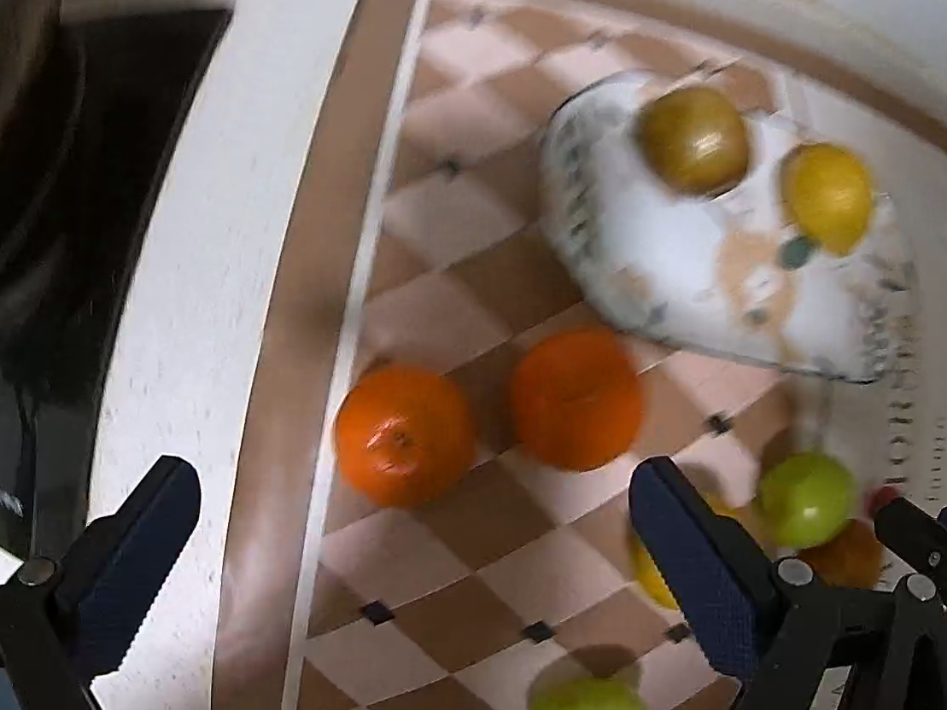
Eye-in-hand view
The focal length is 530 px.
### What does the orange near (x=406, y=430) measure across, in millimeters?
about 62 mm

